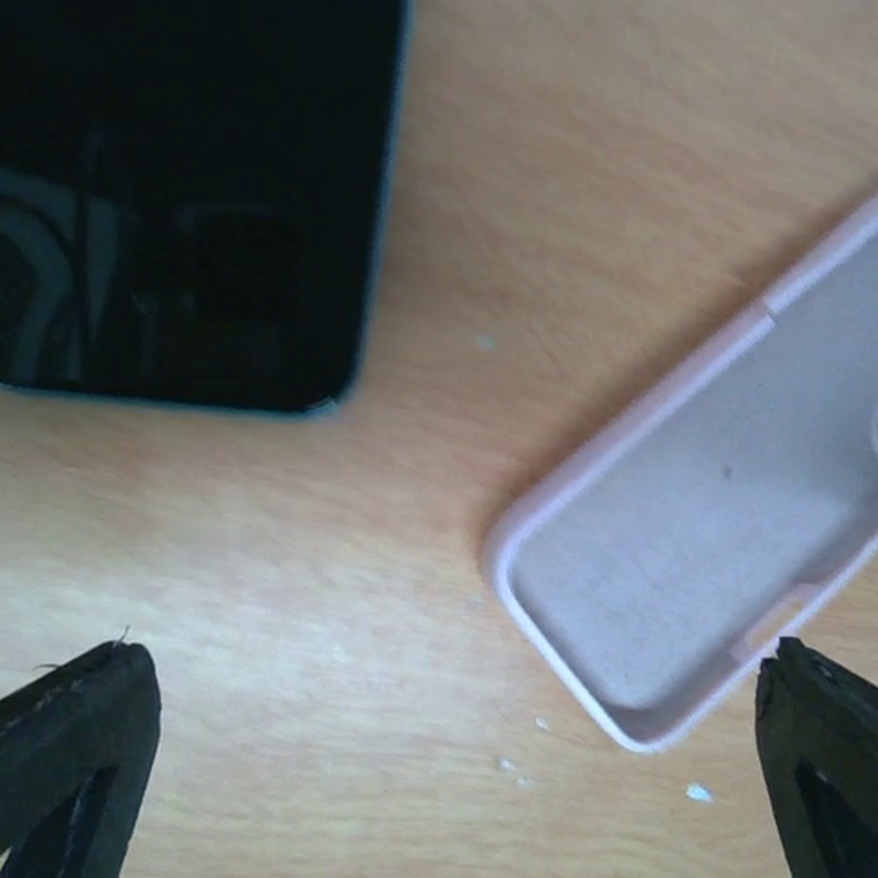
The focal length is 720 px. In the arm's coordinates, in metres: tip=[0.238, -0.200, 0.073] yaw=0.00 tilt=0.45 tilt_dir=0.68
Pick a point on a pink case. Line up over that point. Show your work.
Pink case: pixel (683, 544)
Where the gripper would land: (351, 538)
Offset right in the picture ≈ 0.086 m
Offset up in the picture ≈ -0.010 m
Picture right, in the arm's axes = (cos(yaw), sin(yaw)) = (cos(0.00), sin(0.00)) = (1.000, 0.000)
Picture up, in the arm's axes = (-sin(yaw), cos(yaw)) = (0.000, 1.000)
Move = offset right × picture right + offset up × picture up = 0.086 × (1.000, 0.000) + (-0.010) × (0.000, 1.000) = (0.086, -0.010) m
New position = tip + move = (0.238, -0.200) + (0.086, -0.010) = (0.324, -0.210) m
Length of the move = √(0.086² + (-0.010)²) = 0.087 m
Lined up before the move (within 0.02 m)? 0.087 ≥ 0.02, so no
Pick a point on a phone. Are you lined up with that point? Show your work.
Phone: pixel (178, 160)
Where the gripper would land: (351, 538)
Offset right in the picture ≈ -0.032 m
Offset up in the picture ≈ 0.075 m
Picture right, in the arm's axes = (cos(yaw), sin(yaw)) = (cos(0.00), sin(0.00)) = (1.000, 0.000)
Picture up, in the arm's axes = (-sin(yaw), cos(yaw)) = (0.000, 1.000)
Move = offset right × picture right + offset up × picture up = -0.032 × (1.000, 0.000) + 0.075 × (0.000, 1.000) = (-0.032, 0.075) m
New position = tip + move = (0.238, -0.200) + (-0.032, 0.075) = (0.206, -0.125) m
Length of the move = √((-0.032)² + 0.075²) = 0.082 m
Lined up (within 0.02 m)? 0.082 ≥ 0.02, so no
